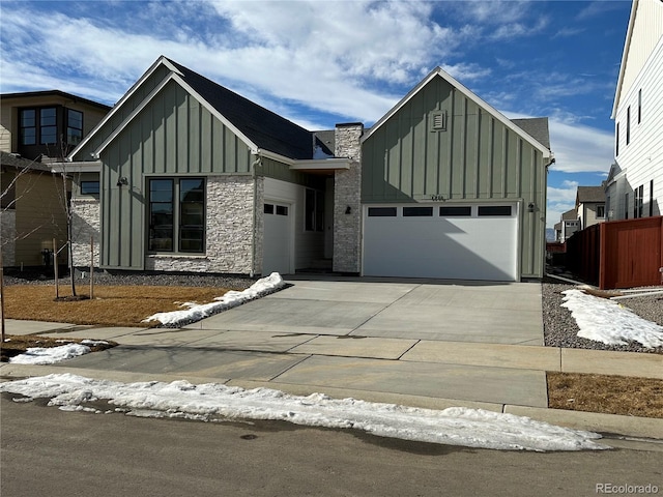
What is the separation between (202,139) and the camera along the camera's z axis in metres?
17.7

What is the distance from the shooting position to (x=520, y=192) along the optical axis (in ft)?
57.4

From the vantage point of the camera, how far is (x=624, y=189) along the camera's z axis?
77.1 ft

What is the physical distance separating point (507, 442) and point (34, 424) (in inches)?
177

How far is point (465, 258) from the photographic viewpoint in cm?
1811

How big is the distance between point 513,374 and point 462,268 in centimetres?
1102

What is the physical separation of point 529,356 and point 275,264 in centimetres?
1149

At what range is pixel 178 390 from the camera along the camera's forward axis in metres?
6.69

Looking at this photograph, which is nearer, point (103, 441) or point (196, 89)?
point (103, 441)

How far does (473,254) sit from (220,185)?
8214 mm

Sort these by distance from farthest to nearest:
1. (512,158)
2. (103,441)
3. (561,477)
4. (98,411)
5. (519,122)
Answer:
(519,122) → (512,158) → (98,411) → (103,441) → (561,477)

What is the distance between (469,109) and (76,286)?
43.3ft

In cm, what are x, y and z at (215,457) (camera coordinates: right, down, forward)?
(-96, 173, 473)

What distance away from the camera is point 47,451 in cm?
484

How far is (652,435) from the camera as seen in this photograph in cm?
524

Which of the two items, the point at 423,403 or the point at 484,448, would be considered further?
the point at 423,403

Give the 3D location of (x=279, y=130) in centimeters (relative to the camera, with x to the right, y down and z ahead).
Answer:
(-201, -452, 2198)

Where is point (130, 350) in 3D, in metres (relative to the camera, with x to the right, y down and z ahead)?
(-3.18, 1.61, 9.01)

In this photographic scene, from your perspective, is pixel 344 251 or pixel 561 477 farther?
pixel 344 251

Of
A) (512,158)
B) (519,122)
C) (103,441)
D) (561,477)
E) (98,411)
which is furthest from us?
(519,122)

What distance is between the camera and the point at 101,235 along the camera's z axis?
62.5 feet

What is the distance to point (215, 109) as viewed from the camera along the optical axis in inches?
691

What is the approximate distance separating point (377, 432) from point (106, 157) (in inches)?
643
